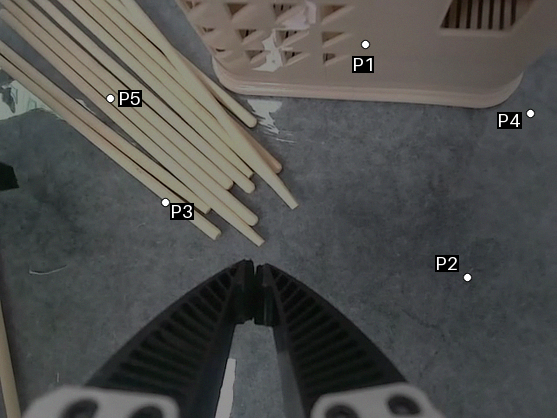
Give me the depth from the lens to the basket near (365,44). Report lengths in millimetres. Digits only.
150
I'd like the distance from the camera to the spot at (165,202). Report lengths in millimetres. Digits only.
202
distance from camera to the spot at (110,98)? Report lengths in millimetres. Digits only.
210
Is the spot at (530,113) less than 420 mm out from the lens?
yes
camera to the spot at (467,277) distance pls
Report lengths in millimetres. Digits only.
181
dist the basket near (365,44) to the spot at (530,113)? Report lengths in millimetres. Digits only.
95
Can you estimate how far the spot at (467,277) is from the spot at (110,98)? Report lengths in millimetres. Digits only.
200
